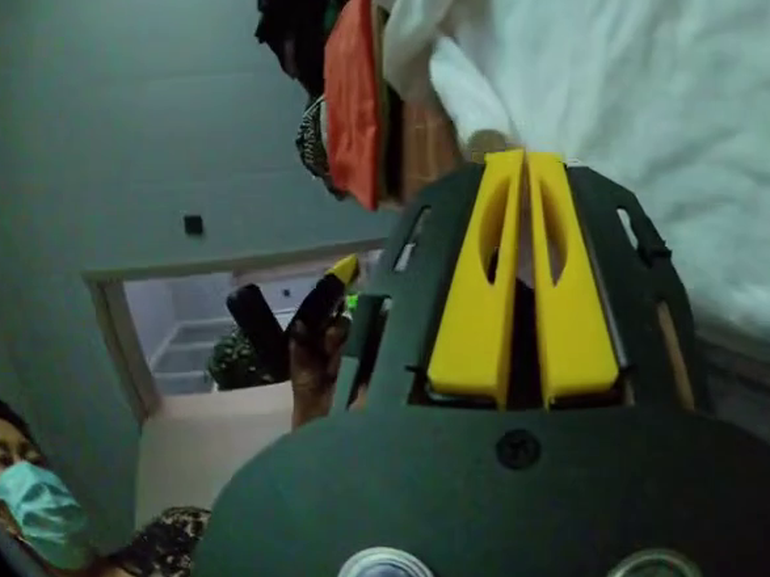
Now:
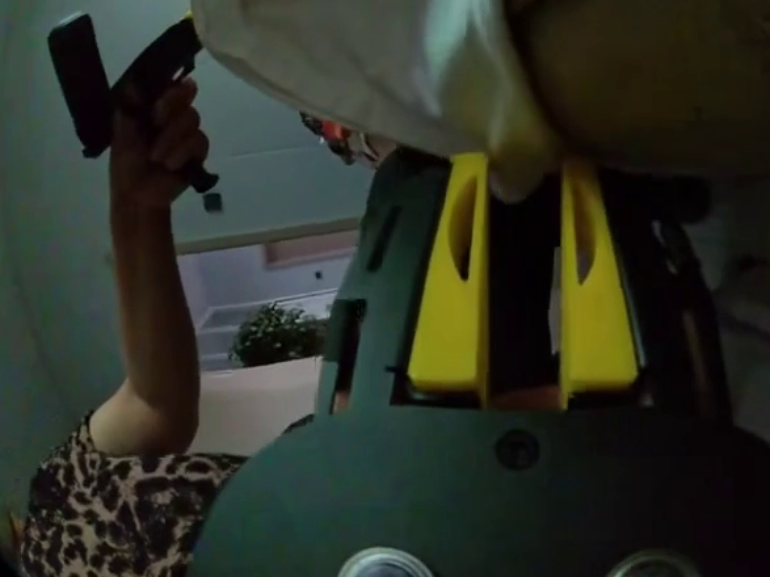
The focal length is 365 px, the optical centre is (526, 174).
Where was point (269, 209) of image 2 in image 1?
[247, 234]
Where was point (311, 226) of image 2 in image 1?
[289, 253]
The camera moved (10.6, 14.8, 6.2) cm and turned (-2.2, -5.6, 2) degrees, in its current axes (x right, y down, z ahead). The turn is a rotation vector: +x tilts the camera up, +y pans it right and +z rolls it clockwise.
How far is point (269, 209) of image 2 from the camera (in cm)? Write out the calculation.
In image 1: (247, 234)
Lens distortion: too large to triangulate
Estimated depth: about 211.8 cm
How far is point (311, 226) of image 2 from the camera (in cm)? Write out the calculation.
In image 1: (289, 253)
Lens distortion: too large to triangulate
Estimated depth: about 226.6 cm
